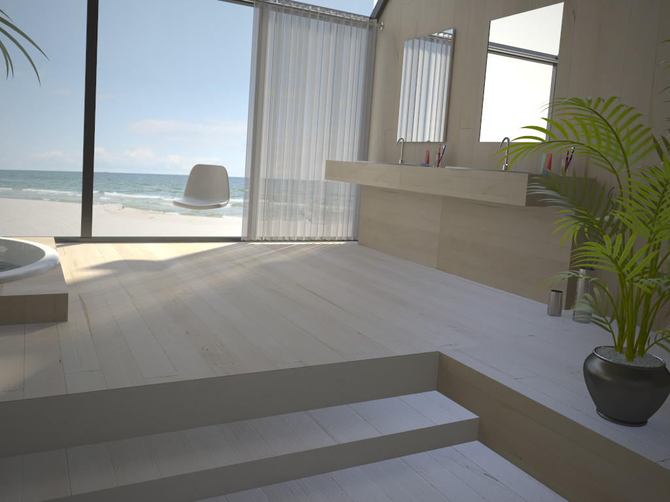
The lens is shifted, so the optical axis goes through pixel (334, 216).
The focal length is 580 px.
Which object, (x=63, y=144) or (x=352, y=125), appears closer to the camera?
(x=352, y=125)

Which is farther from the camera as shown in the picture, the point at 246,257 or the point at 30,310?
the point at 246,257

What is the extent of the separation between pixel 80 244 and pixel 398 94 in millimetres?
2927

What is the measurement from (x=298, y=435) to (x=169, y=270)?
1998 millimetres

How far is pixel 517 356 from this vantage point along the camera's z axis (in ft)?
8.06

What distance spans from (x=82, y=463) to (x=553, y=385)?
1.62m

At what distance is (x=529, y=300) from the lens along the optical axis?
3.57 m

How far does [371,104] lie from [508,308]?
9.31 feet

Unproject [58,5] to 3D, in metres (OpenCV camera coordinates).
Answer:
(-6.33, -4.83, 13.27)

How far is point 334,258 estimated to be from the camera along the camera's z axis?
15.1 feet

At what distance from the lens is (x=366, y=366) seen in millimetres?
2284

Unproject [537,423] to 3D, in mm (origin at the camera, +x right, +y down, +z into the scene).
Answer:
(691, 707, 1976)

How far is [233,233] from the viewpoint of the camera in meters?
15.3

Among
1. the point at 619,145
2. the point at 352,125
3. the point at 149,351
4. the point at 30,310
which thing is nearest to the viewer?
the point at 619,145

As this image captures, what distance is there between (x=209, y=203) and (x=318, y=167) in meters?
1.21

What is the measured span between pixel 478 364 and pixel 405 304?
37.3 inches

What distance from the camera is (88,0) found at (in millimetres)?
4358

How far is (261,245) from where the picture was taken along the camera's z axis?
5.02 meters

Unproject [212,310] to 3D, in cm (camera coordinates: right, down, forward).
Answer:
(-60, 46, 285)

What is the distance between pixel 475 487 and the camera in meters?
1.91

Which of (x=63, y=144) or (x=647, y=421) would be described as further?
(x=63, y=144)

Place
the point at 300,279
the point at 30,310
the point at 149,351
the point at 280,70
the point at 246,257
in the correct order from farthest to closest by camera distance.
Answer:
1. the point at 280,70
2. the point at 246,257
3. the point at 300,279
4. the point at 30,310
5. the point at 149,351

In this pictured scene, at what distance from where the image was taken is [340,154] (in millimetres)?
5367
